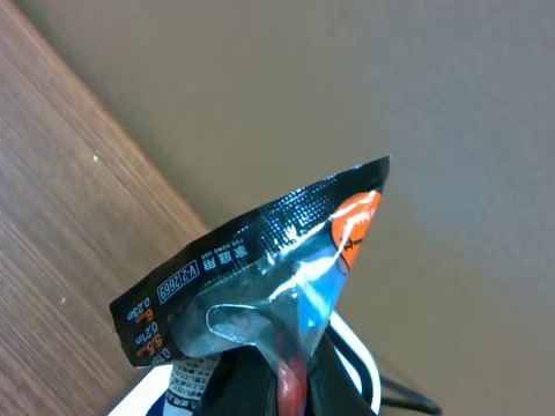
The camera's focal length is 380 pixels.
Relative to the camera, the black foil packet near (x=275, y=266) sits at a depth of 7.7 cm.
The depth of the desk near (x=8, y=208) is 19.7 cm.
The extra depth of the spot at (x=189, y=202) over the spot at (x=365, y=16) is 9.9 cm.
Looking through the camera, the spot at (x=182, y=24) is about 22.3 cm away.
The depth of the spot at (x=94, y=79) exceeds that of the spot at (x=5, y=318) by 9.9 cm.
